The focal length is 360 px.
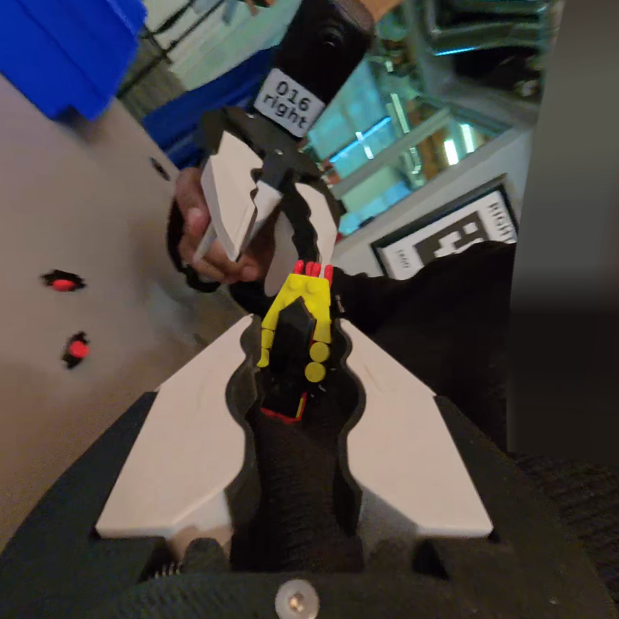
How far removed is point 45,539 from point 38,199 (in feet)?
0.853

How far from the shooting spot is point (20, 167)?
0.827ft

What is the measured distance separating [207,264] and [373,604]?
0.247 metres

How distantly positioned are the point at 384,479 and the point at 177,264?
270mm

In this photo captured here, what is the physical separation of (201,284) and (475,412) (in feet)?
0.732

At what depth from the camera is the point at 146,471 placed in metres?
0.069

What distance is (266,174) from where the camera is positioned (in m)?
0.244

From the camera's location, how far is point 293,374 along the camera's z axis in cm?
13.6

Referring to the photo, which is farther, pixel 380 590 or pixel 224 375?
pixel 224 375

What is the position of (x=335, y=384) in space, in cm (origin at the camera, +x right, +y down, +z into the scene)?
(2.1, 6.5, 29.7)

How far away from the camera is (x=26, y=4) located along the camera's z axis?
0.279m

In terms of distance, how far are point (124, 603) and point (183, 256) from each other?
25.1 centimetres

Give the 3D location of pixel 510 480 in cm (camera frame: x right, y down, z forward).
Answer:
(4.0, 3.4, 6.9)

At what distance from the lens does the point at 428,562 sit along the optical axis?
0.059 metres

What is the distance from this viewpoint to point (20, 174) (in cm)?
24.8

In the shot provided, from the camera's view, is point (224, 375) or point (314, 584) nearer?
point (314, 584)

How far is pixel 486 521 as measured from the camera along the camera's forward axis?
0.199 feet

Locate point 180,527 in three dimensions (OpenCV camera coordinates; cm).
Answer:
(-2.3, 3.8, 5.8)

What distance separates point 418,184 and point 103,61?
526.2cm

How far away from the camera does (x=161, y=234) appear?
15.47 inches
